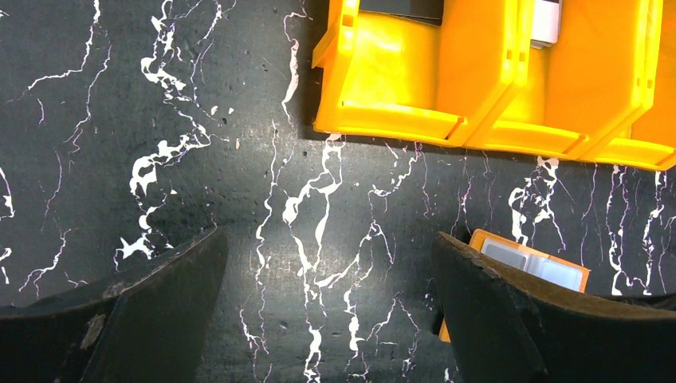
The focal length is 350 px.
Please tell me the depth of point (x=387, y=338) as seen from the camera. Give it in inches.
11.7 in.
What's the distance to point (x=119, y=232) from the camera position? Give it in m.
0.234 m.
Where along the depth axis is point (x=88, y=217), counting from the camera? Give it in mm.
229 mm.
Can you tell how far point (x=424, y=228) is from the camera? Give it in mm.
301 mm.
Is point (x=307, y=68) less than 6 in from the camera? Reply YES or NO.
NO.
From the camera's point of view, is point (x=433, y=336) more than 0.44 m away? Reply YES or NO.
NO.
